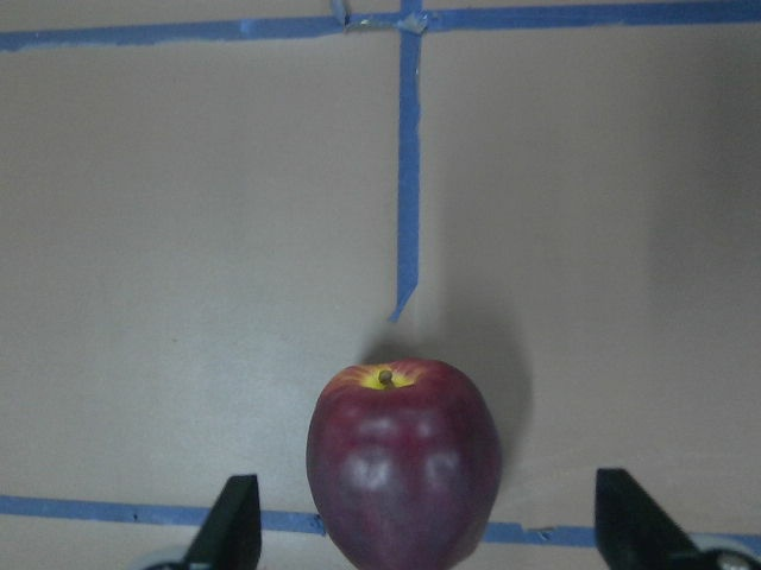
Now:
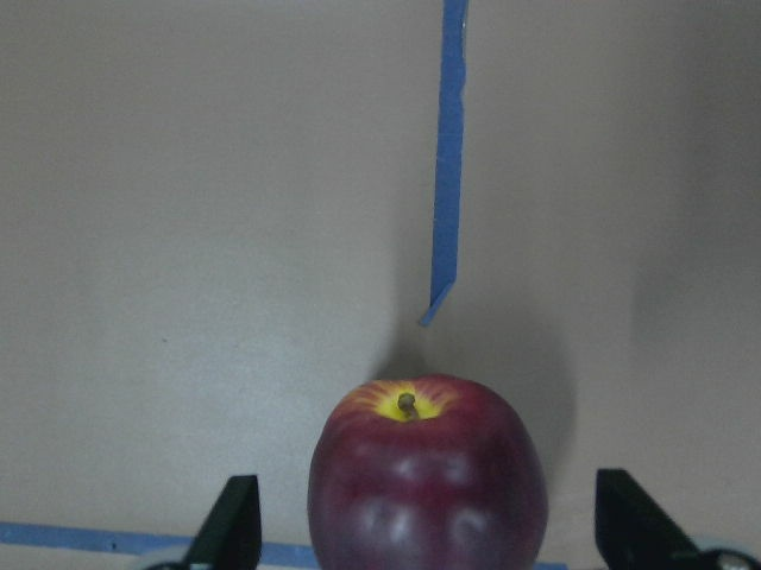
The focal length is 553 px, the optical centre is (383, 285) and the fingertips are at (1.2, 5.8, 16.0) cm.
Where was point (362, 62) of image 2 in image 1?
[332, 104]
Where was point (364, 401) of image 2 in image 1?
[350, 379]
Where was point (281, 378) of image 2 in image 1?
[273, 369]
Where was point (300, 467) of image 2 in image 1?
[292, 444]
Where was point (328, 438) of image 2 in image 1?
[323, 407]
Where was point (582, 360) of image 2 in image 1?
[529, 348]
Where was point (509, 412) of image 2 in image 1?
[469, 383]
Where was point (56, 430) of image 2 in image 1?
[83, 418]
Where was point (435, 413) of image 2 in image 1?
[409, 382]
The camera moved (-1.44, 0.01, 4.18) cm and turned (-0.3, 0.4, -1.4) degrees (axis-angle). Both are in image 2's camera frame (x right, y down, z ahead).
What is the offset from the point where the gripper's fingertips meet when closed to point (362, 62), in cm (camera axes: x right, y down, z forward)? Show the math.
In image 1: (332, 104)
Lens distortion: small
Corrected for the turn = (332, 104) rotated by (0.3, -0.4, 1.4) degrees = (332, 99)
Shift in y = 99 − 62 = 37 px
Pixels from centre = 99 − 285 = -186 px
Depth = (focal length × move down − pixels from centre × move ahead) / shift = (553 × 0.01 − (-186) × 4.18) / 37 = (5.53 − (-777.48)) / 37 = 783.01 / 37 = 21.2 cm
Right of the camera = (x − centre x) × depth / focal length = (362 − 383) × 21.2 / 553 = -0.8 cm
Down from the camera = (y − centre y) × depth / focal length = (62 − 285) × 21.2 / 553 = -8.5 cm
Offset = (right, down, depth) − fingertips = (-0.8, -8.5, 21.2) − (1.2, 5.8, 16.0) = (-2.0, -14.3, 5.2) cm
Between the fingers? no
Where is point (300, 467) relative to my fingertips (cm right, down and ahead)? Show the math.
In image 1: (292, 444)
Lens distortion: small
Corrected for the turn = (292, 444) rotated by (0.3, -0.4, 1.4) degrees = (284, 439)
Shift in y = 439 − 467 = -28 px
Pixels from centre = 439 − 285 = 154 px
Depth = (focal length × move down − pixels from centre × move ahead) / shift = (553 × 0.01 − 154 × 4.18) / (-28) = (5.53 − 643.72) / (-28) = -638.19 / (-28) = 22.8 cm
Right of the camera = (x − centre x) × depth / focal length = (300 − 383) × 22.8 / 553 = -3.4 cm
Down from the camera = (y − centre y) × depth / focal length = (467 − 285) × 22.8 / 553 = 7.5 cm
Offset = (right, down, depth) − fingertips = (-3.4, 7.5, 22.8) − (1.2, 5.8, 16.0) = (-4.6, 1.7, 6.8) cm
Between the fingers? no
